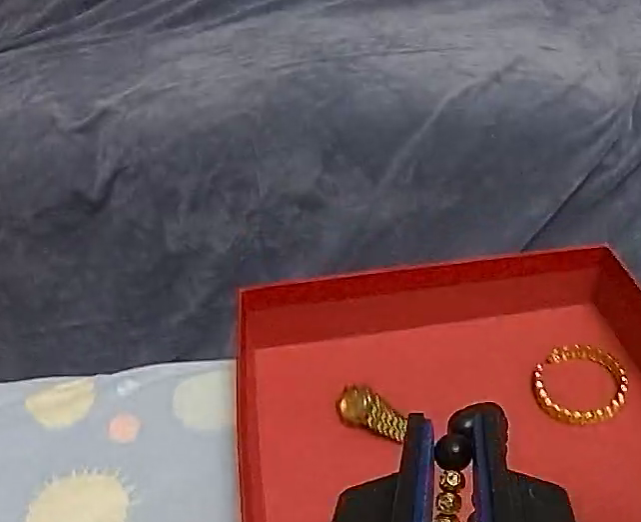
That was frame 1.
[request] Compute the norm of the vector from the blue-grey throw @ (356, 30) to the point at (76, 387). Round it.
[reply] About 69 cm.
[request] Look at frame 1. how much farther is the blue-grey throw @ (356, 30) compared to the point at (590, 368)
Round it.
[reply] About 53 cm.
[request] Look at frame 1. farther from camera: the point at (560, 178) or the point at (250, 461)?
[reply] The point at (560, 178).
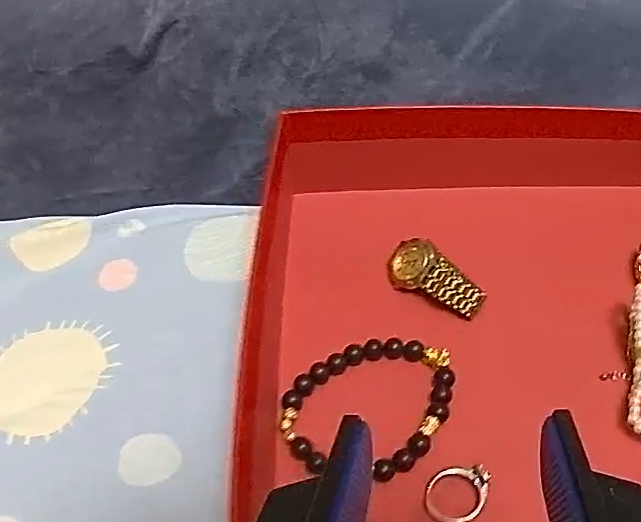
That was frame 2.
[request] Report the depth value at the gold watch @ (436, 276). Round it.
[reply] About 26 cm.
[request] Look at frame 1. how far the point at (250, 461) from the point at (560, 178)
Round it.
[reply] About 61 cm.
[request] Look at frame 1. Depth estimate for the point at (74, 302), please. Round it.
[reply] About 82 cm.
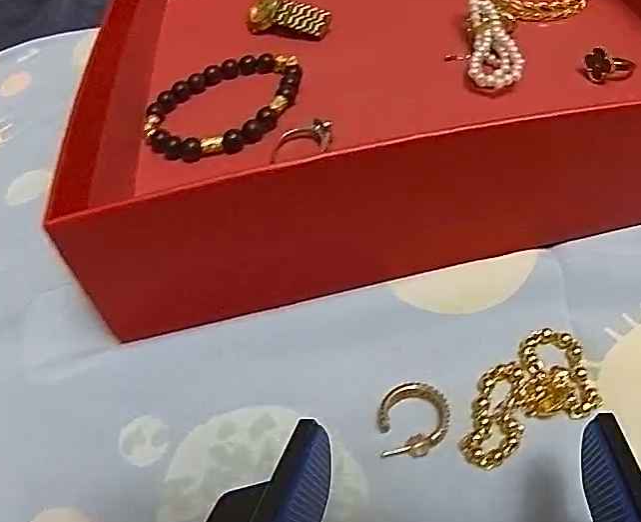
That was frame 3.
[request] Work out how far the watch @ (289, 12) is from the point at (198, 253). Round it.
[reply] About 16 cm.
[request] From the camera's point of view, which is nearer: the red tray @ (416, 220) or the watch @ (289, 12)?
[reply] The red tray.
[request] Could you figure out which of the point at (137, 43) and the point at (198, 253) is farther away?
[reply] The point at (137, 43).
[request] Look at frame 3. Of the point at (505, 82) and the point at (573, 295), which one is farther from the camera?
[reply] The point at (505, 82).
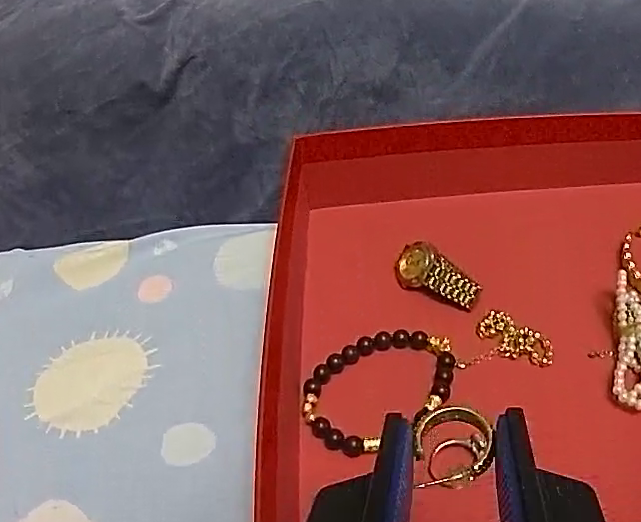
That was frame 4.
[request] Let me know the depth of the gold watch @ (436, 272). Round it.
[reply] About 29 cm.
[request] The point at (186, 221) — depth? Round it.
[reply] About 82 cm.
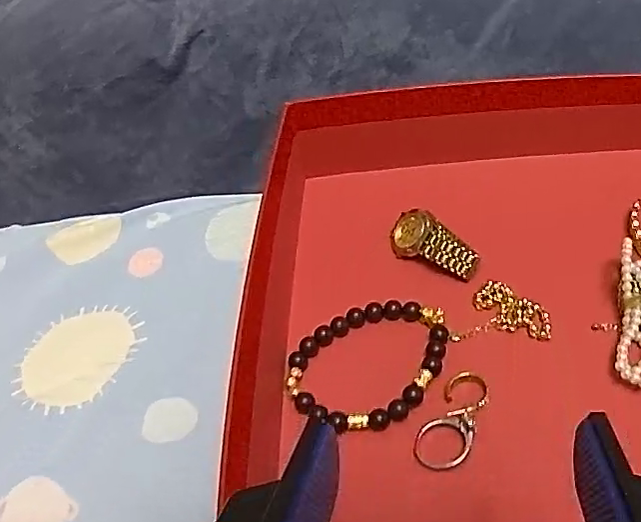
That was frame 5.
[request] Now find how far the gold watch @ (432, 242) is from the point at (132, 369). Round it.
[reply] About 15 cm.
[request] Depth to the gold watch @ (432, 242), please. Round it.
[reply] About 27 cm.
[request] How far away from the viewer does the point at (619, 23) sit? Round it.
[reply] About 61 cm.
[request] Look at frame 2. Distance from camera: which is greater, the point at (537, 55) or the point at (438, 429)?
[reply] The point at (537, 55).
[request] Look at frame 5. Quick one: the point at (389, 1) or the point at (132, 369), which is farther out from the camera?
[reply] The point at (389, 1).
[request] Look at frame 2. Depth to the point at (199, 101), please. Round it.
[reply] About 70 cm.
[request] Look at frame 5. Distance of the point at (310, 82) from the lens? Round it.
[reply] About 71 cm.
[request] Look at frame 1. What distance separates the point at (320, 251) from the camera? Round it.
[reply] About 78 cm.
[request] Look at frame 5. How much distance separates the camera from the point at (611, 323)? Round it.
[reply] About 24 cm.
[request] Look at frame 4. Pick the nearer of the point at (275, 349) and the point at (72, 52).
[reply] The point at (275, 349).
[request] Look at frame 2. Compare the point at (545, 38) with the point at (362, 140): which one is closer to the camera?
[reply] The point at (362, 140).
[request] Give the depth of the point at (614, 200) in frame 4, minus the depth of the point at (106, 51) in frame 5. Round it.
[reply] -40 cm.
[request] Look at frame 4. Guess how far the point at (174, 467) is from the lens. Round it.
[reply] About 24 cm.
